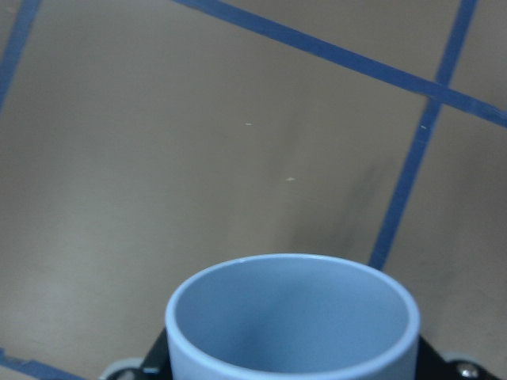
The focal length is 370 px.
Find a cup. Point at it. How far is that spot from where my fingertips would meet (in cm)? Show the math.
Where the fingertips would meet: pixel (282, 323), depth: about 16.0 cm
Cup: pixel (280, 316), depth: about 14.6 cm
Ahead = object depth - fingertip depth = 14.6 - 16.0 = -1.4 cm
Right of the fingertips: about -0.2 cm
Down from the fingertips: about -0.8 cm
Straight-line distance = sqrt(ahead^2 + right^2 + down^2) = sqrt((-1.4)^2 + (-0.2)^2 + (-0.8)^2) = 1.6 cm
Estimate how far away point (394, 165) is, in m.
0.221
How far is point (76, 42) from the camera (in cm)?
21.4
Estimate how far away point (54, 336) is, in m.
0.214
